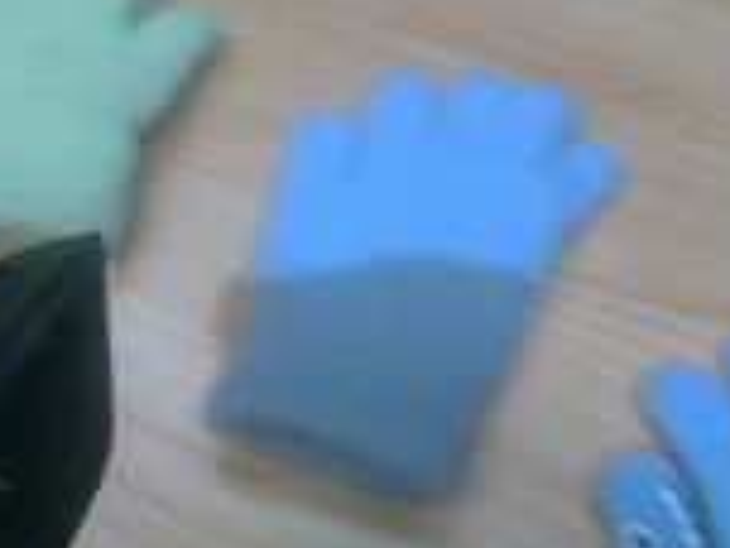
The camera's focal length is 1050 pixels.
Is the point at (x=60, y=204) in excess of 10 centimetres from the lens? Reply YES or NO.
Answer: YES
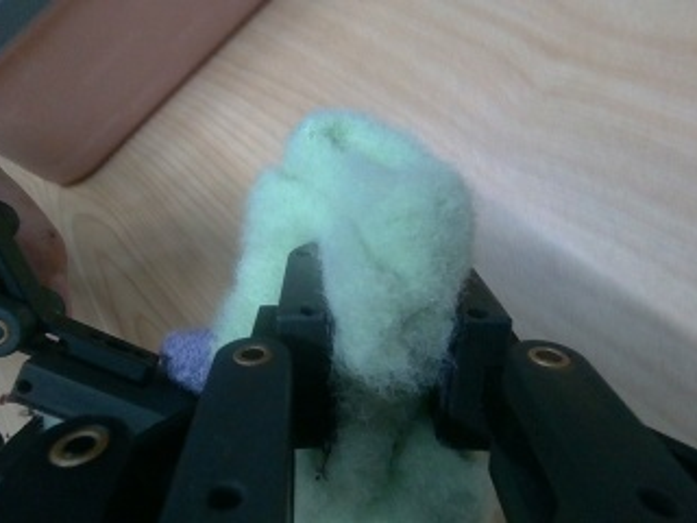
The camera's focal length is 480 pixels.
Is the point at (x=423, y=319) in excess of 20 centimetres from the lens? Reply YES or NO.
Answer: NO
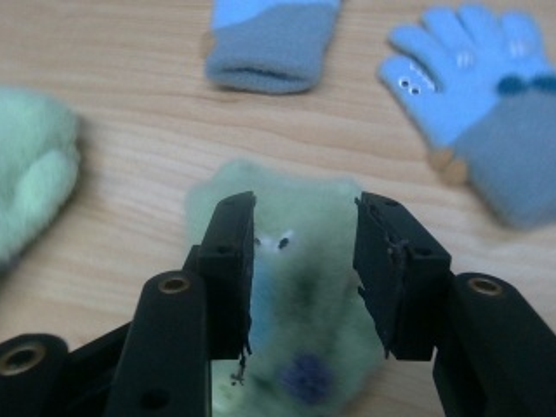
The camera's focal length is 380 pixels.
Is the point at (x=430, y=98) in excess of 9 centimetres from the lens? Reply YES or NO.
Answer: YES
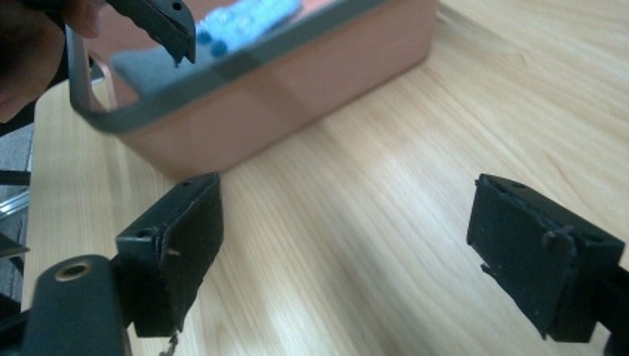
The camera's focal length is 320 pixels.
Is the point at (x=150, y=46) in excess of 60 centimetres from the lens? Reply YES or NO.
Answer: NO
